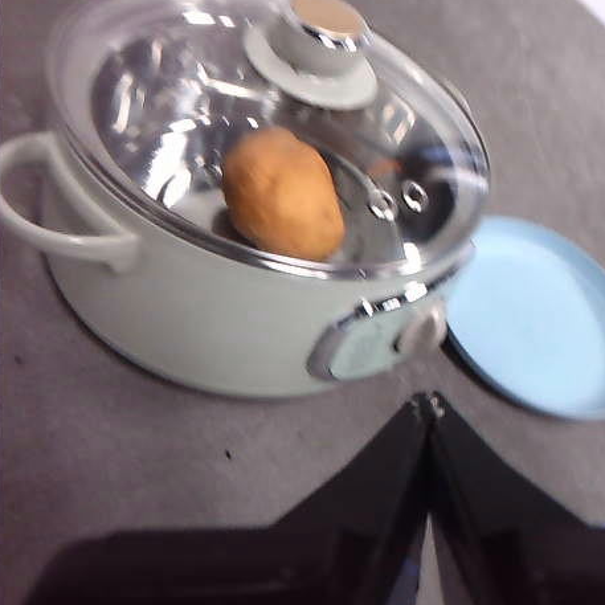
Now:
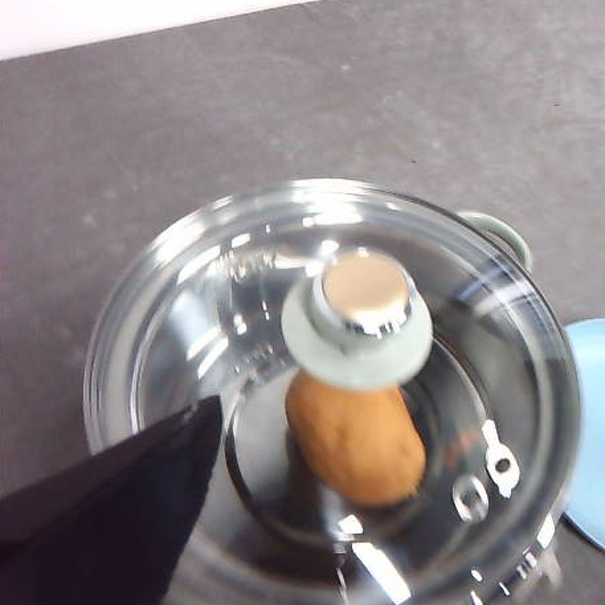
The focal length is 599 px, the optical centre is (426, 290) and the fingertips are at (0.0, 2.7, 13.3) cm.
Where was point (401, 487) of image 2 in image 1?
[318, 243]
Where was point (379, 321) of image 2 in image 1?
[334, 37]
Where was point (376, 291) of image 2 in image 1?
[335, 22]
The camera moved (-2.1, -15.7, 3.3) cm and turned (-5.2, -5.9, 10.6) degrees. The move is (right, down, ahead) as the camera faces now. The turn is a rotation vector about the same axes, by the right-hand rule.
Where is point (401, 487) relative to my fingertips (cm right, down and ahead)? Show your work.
Same point in image 1: (318, 243)
Lens distortion: small
With the camera's turn undone = (318, 243) rotated by (5.2, 5.9, -10.6) degrees = (368, 204)
Shift in y = 204 - 487 = -283 px
Pixels from centre = 204 - 290 = -86 px
Depth = (focal length * move down - pixels from centre * move ahead) / shift = (599 * (-15.7) - (-86) * 3.3) / (-283) = (-9404.3 - (-283.8)) / (-283) = -9120.5 / (-283) = 32.2 cm
Right of the camera = (x - centre x) * depth / focal length = (401 - 426) * 32.2 / 599 = -1.3 cm
Down from the camera = (y - centre y) * depth / focal length = (487 - 290) * 32.2 / 599 = 10.6 cm
From the fingertips = (right, down, depth) - fingertips = (-1.3, 10.6, 32.2) - (0.0, 2.7, 13.3) = (-1.3, 7.9, 18.9) cm
Would closing now pinch that exact spot? no
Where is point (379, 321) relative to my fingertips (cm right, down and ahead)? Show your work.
Same point in image 1: (334, 37)
Lens distortion: small
With the camera's turn undone = (334, 37) rotated by (5.2, 5.9, -10.6) degrees = (342, -9)
Shift in y = -9 - 321 = -330 px
Pixels from centre = -9 - 290 = -299 px
Depth = (focal length * move down - pixels from centre * move ahead) / shift = (599 * (-15.7) - (-299) * 3.3) / (-330) = (-9404.3 - (-986.7)) / (-330) = -8417.6 / (-330) = 25.5 cm
Right of the camera = (x - centre x) * depth / focal length = (379 - 426) * 25.5 / 599 = -2.0 cm
Down from the camera = (y - centre y) * depth / focal length = (321 - 290) * 25.5 / 599 = 1.3 cm
From the fingertips = (right, down, depth) - fingertips = (-2.0, 1.3, 25.5) - (0.0, 2.7, 13.3) = (-2.0, -1.4, 12.2) cm
Would closing now pinch that exact spot? no
